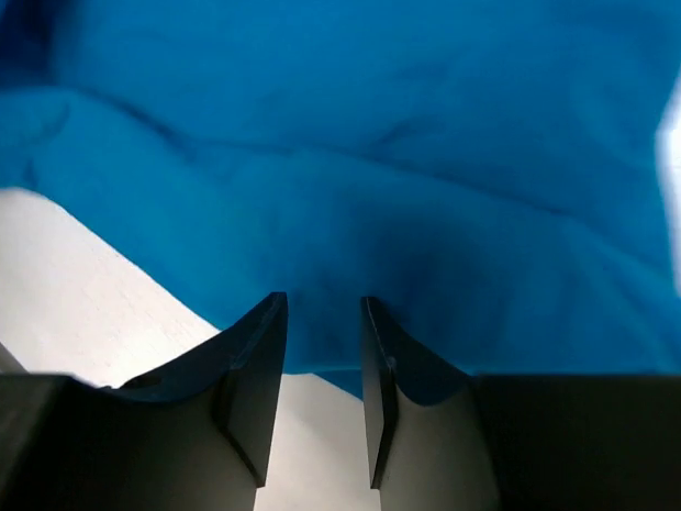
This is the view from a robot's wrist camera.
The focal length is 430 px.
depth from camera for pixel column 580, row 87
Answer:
Around 5.1 inches
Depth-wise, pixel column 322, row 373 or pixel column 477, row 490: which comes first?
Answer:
Pixel column 477, row 490
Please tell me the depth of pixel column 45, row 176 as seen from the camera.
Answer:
Around 8.9 inches
